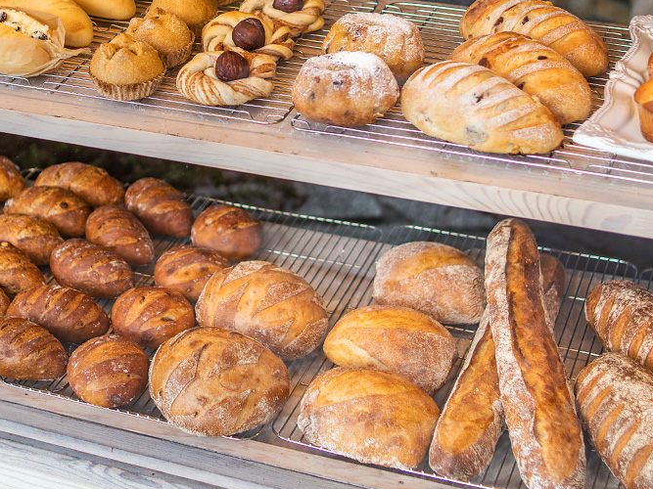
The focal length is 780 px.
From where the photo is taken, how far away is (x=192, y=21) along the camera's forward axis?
2.01 metres

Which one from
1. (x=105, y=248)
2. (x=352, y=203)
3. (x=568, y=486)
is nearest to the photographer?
(x=568, y=486)

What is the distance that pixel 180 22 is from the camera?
1917 mm

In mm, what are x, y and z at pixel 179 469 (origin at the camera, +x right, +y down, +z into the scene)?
(-338, 519, 1789)

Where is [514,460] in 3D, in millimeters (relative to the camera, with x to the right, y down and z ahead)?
(418, 480, 1757)

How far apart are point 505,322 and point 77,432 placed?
1045 mm

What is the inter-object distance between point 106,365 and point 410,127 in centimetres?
90

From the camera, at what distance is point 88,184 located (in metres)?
2.49

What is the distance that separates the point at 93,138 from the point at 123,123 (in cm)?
9

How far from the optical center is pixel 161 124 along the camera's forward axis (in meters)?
1.68

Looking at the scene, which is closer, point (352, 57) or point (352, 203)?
point (352, 57)

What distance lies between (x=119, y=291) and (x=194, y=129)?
2.33ft

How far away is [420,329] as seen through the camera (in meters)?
1.90

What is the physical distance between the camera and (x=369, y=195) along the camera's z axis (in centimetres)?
312

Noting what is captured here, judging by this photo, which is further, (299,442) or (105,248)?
(105,248)

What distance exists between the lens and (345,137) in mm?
1637

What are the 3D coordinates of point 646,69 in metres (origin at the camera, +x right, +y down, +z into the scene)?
(0.70, -0.38, 1.73)

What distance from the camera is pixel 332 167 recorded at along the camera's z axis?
1561 mm

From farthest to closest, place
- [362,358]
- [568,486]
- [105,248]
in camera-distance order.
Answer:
[105,248] → [362,358] → [568,486]

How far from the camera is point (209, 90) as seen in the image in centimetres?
167

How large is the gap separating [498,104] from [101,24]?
1.15 metres

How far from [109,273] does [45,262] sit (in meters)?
0.30

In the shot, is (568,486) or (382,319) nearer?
(568,486)
